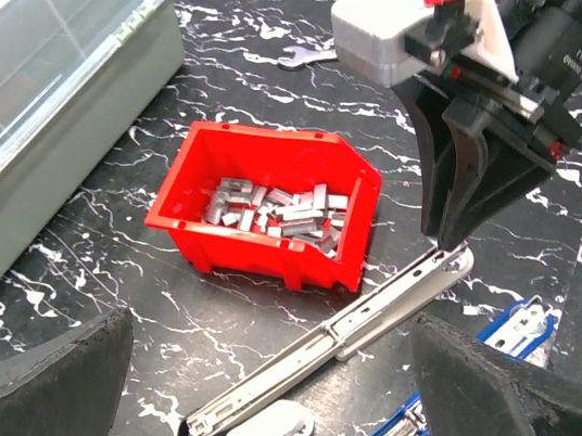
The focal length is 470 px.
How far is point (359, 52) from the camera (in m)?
0.206
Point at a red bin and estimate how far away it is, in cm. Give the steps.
Pixel: (286, 159)
Opposite edges: (164, 182), (370, 223)
Apparent size = sqrt((370 - 164)^2 + (223 - 182)^2) = 210 px
Physical size ≈ 18.4 cm
Distance = focal length * physical size / apparent size = 470 * 18.4 / 210 = 41.2 cm
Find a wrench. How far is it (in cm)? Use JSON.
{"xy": [308, 56], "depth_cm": 58.0}
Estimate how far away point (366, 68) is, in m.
0.208
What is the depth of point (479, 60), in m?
0.206
